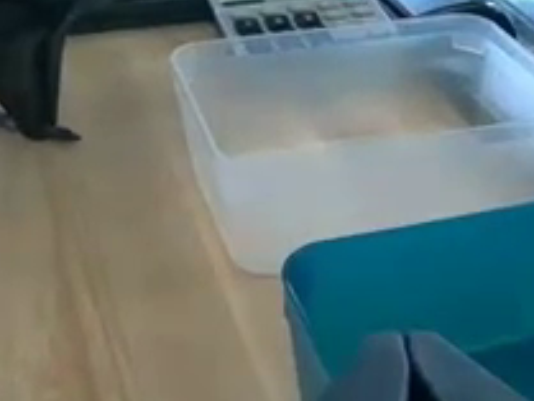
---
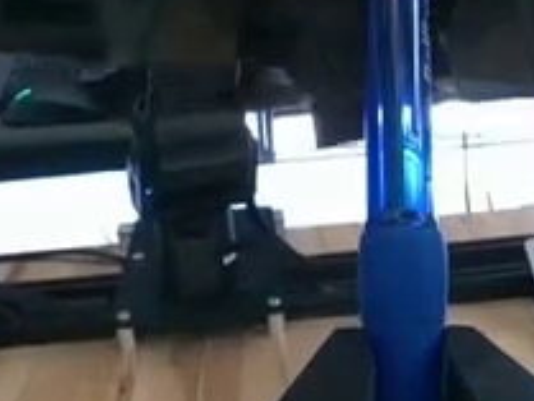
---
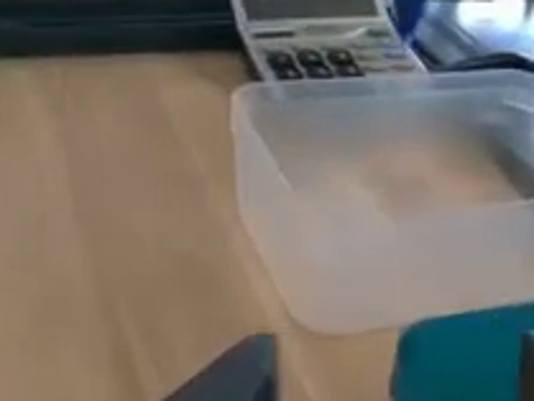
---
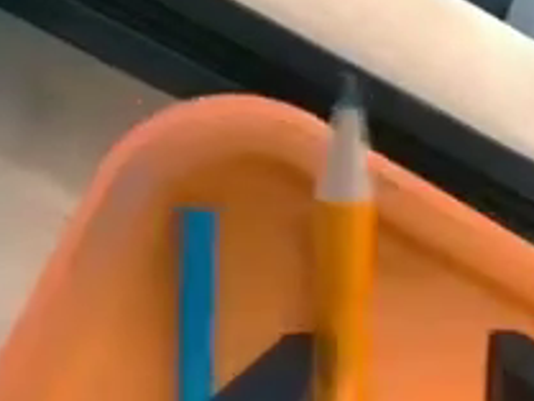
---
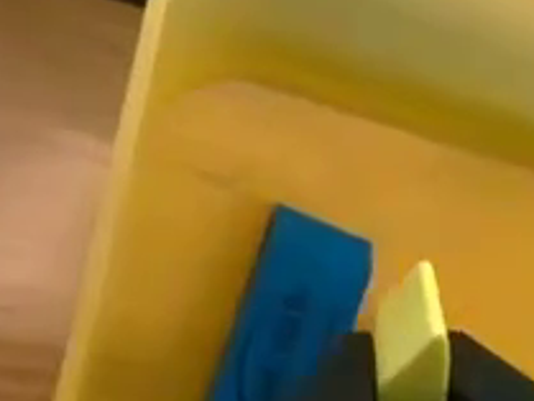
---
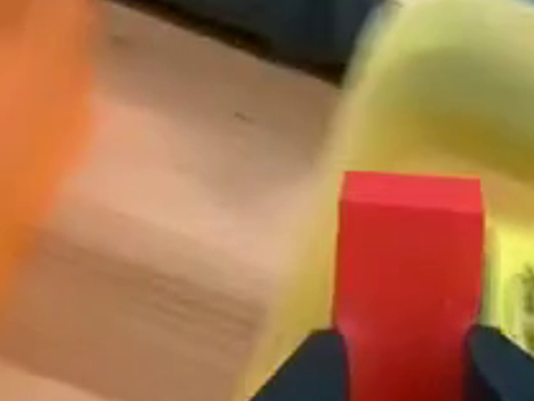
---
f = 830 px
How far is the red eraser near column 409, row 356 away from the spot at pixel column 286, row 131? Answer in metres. Estimated: 0.131 m.
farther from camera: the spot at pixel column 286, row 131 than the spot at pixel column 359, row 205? yes
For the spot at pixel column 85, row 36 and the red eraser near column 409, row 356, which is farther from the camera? Probably the spot at pixel column 85, row 36.
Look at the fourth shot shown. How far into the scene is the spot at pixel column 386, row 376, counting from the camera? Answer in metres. The spot at pixel column 386, row 376 sits about 0.172 m away.
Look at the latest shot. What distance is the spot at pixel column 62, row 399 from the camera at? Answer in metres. 0.206 m or so.
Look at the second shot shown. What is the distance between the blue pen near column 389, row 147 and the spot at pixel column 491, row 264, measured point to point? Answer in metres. I'd say 0.532 m.
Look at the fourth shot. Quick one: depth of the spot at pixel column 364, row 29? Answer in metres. Roughly 0.161 m.
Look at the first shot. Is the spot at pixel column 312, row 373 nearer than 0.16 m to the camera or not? no
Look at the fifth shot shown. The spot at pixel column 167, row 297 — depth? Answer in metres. I'd say 0.149 m.
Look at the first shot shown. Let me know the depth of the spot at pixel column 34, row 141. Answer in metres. Around 0.483 m.
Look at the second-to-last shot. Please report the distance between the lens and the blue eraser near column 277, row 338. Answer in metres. It's about 0.149 m away.
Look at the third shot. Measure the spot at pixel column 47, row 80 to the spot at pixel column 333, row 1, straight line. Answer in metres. About 0.213 m, straight-line.
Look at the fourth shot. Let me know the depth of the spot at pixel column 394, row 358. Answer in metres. 0.172 m from the camera.
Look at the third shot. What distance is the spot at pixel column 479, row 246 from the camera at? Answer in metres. 0.355 m.
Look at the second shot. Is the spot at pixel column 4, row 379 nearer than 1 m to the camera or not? yes
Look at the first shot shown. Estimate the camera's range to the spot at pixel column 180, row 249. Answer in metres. Close to 0.399 m.
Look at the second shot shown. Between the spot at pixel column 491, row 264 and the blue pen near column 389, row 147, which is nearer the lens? That would be the blue pen near column 389, row 147.
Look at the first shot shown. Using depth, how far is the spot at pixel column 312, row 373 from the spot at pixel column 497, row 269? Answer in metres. 0.102 m or so.
